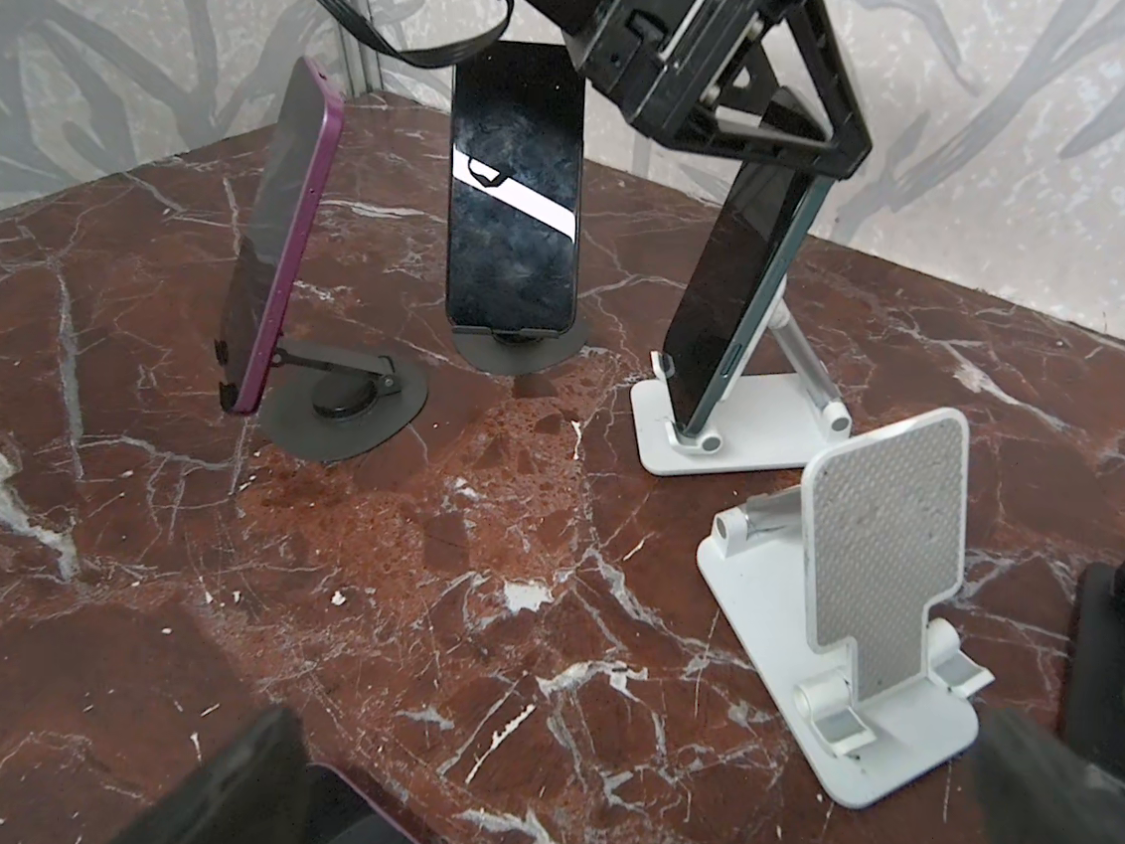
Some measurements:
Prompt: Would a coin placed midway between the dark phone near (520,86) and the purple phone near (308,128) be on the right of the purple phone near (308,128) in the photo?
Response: Yes

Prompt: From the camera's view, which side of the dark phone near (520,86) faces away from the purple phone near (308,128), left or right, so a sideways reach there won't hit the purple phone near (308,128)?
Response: Right

